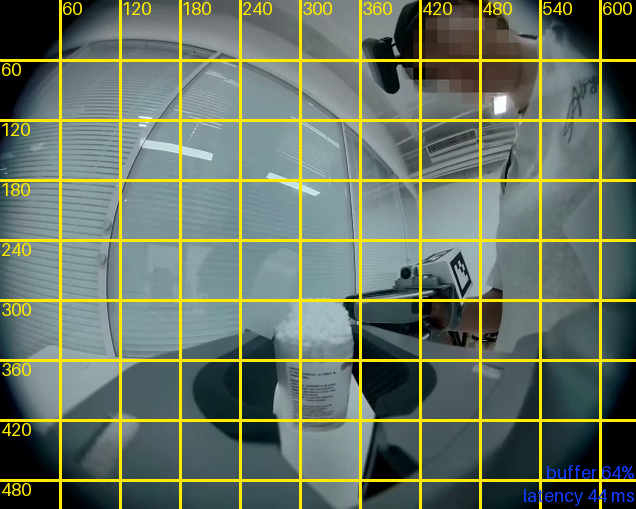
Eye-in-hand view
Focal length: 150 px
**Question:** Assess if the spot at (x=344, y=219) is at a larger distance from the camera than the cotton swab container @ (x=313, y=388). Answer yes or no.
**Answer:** Yes.

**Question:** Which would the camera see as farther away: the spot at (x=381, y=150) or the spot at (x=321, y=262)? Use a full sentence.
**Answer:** Between the spot at (x=381, y=150) and the spot at (x=321, y=262), the greater distance from the camera belongs to the spot at (x=381, y=150).

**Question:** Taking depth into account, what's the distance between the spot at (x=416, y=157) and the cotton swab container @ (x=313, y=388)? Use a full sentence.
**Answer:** The distance from the spot at (x=416, y=157) to the cotton swab container @ (x=313, y=388) is 138.7 inches.

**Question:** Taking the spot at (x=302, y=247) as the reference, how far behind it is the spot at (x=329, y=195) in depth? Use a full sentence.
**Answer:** From the viewpoint, the spot at (x=329, y=195) is farther than the spot at (x=302, y=247) by approximately 5.9 inches.

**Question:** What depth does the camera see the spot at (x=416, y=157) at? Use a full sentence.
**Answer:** The z-distance from the camera to the spot at (x=416, y=157) is 90.5 inches.

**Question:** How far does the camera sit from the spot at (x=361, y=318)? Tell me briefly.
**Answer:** The camera depth at the spot at (x=361, y=318) is 5.4 inches.

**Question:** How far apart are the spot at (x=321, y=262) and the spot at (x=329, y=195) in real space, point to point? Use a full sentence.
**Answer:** The distance of the spot at (x=321, y=262) from the spot at (x=329, y=195) is about 14.7 inches.

